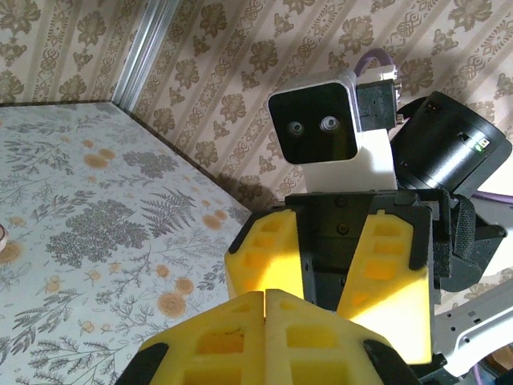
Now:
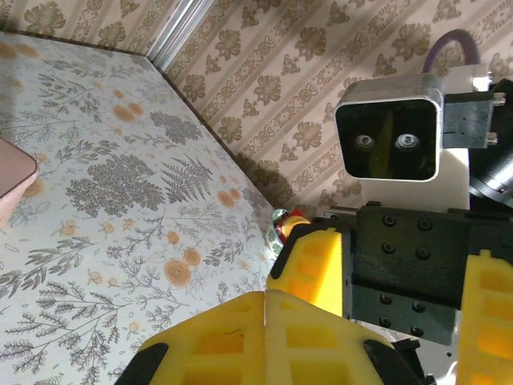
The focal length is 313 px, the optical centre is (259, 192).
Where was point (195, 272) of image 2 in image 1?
[190, 300]
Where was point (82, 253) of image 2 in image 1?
[71, 306]
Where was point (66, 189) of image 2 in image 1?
[45, 246]
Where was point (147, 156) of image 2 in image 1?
[125, 197]
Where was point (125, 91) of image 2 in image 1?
[94, 139]
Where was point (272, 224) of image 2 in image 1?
hidden
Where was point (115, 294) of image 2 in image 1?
[110, 339]
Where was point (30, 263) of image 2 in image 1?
[17, 327]
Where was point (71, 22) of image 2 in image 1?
[30, 86]
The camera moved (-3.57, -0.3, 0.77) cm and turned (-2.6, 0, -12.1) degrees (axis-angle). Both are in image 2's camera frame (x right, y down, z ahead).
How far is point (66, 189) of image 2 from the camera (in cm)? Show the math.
Same point in image 1: (45, 246)
Lens distortion: small
Without the rotation = (45, 246) rotated by (2.6, 0, 12.1) degrees = (41, 186)
Disparity in x = 41 - 66 = -25 px
Pixels from centre = 41 - 259 = -218 px
Depth = (focal length * move right - pixels from centre * move ahead) / disparity = (313 * (-3.57) - (-218) * 0.77) / (-25) = (-1117.41 - (-167.86)) / (-25) = -949.55 / (-25) = 38.0 cm
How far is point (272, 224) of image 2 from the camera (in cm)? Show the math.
Same point in image 1: hidden, so can't triangulate
Estimated depth: about 60.3 cm
